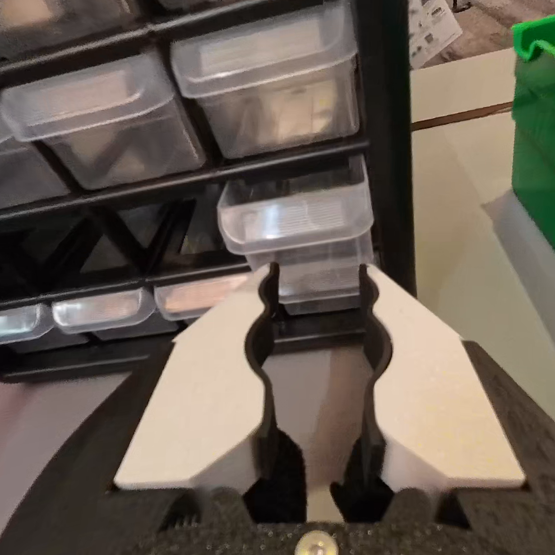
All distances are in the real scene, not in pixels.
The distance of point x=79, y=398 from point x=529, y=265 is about twenty-nine centimetres.
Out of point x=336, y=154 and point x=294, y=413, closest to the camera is point x=336, y=154.
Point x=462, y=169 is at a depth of thirty centimetres.
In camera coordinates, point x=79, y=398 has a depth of twenty-four centimetres.
